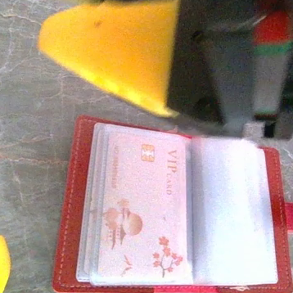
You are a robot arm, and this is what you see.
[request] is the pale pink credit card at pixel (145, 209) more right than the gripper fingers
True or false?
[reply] False.
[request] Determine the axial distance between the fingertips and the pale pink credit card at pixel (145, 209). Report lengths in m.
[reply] 0.085m.
